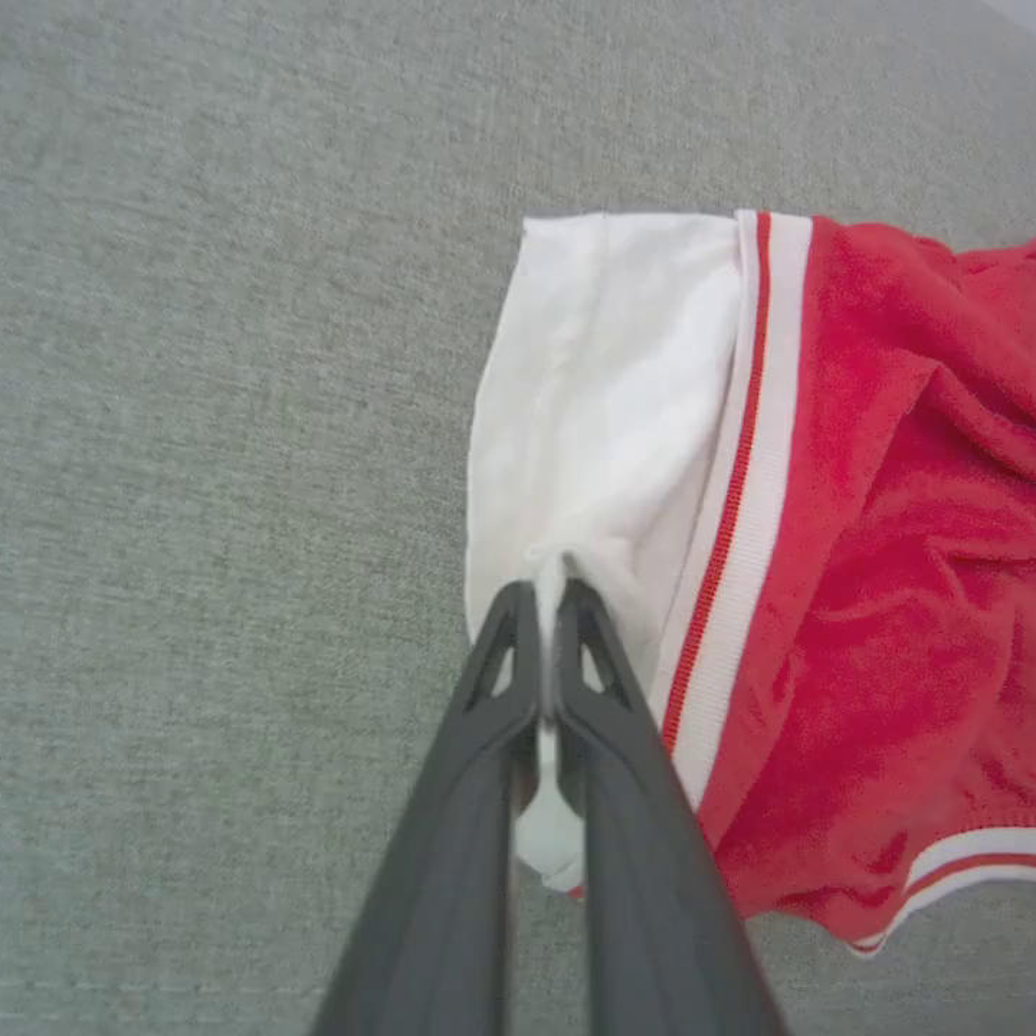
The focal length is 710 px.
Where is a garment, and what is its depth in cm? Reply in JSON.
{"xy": [1023, 576], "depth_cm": 18.1}
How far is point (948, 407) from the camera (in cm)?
17.1
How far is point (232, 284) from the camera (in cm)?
13.2
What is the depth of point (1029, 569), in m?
0.184
